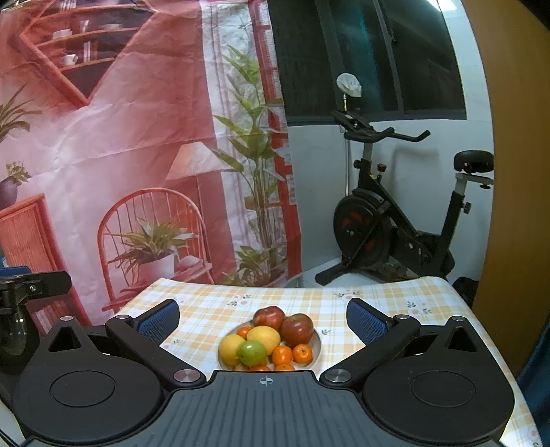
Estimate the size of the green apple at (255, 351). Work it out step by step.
True span ≈ 4.7 cm
Edges: (238, 356), (266, 349)
Span in the image = √((266 − 238)² + (356 − 349)²) = 29 px
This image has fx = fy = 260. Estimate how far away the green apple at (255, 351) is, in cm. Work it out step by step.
Distance = focal length × true span ÷ span in the image = 260 × 4.7 ÷ 29 = 42.1 cm
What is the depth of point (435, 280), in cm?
58.6
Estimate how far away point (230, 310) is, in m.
0.626
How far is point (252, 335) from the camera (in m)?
0.450
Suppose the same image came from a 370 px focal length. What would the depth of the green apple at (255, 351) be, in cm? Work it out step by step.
Distance = focal length × true span ÷ span in the image = 370 × 4.7 ÷ 29 = 60.0 cm
